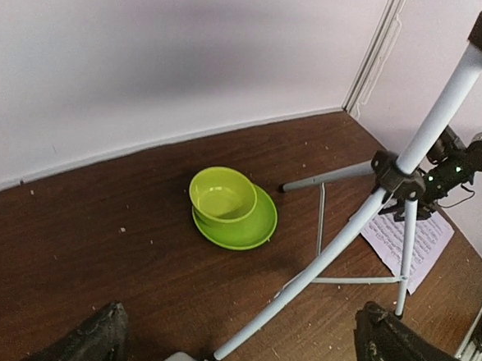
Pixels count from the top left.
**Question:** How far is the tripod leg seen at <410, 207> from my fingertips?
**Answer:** 23.3 cm in a straight line.

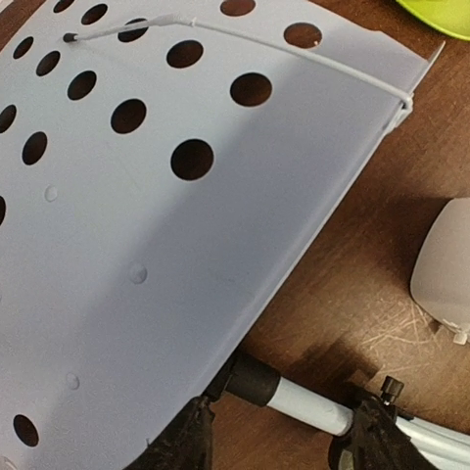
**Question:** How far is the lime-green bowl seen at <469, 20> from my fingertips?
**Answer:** 34.1 cm in a straight line.

